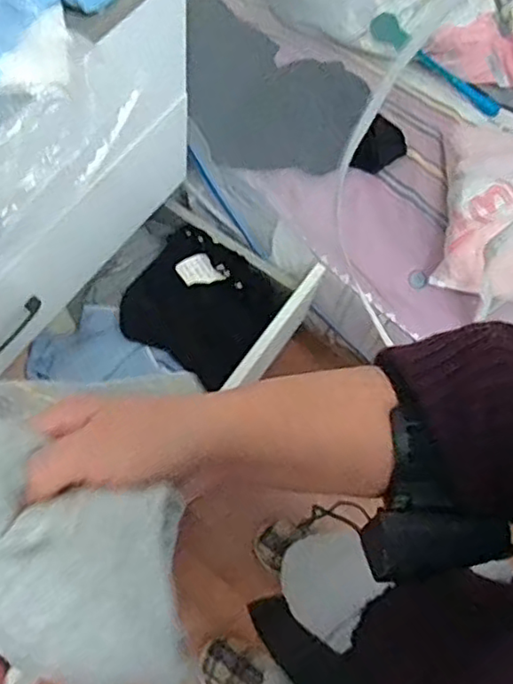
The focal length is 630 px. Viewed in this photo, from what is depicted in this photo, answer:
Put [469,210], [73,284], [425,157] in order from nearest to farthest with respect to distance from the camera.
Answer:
[73,284] → [469,210] → [425,157]

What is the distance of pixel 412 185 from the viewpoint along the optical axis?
3.610 ft

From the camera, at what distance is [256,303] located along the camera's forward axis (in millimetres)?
1055

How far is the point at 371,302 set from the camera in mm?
1039

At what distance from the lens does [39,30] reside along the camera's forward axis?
512mm

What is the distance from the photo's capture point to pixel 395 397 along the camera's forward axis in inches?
13.52

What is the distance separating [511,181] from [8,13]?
2.599 ft

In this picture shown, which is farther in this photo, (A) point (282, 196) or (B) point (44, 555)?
(A) point (282, 196)

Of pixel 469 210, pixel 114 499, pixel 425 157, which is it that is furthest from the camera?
pixel 425 157

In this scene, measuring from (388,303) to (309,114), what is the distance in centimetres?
33.9

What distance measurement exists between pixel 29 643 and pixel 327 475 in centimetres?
16.7

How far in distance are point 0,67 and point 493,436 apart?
1.503 ft

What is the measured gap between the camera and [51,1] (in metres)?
0.527

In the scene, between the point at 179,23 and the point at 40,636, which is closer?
the point at 40,636

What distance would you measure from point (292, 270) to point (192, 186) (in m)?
0.229

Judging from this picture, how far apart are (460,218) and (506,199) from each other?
0.071m

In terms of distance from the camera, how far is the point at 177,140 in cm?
93.6

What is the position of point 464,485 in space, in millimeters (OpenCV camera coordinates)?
(106, 73, 346)

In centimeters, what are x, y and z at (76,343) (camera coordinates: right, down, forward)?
(-28.8, 0.2, 98.5)

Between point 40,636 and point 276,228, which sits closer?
point 40,636

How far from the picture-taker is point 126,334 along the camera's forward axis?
952mm

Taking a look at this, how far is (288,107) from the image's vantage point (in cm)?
103.0

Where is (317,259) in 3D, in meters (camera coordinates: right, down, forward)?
(0.099, -0.139, 1.050)
